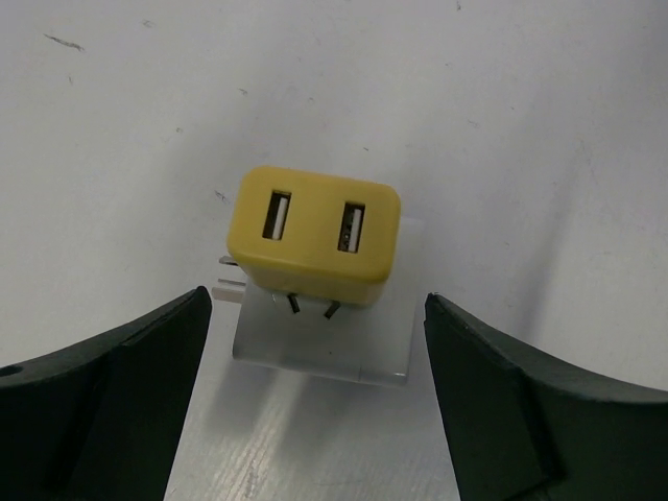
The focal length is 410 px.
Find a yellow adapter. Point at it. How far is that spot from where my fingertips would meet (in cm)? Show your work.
Where the fingertips would meet: pixel (316, 301), depth ≈ 14.9 cm
Yellow adapter: pixel (311, 234), depth ≈ 9.5 cm
Forward = object depth - fingertip depth = 9.5 - 14.9 = -5.4 cm
Right of the fingertips ≈ 0.1 cm
Down from the fingertips ≈ -2.2 cm
Distance = √(forward² + right² + down²) = √((-5.4)² + 0.1² + (-2.2)²) = 5.8 cm
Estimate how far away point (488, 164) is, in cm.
21.2
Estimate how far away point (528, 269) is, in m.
0.198
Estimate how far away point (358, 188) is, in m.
0.098
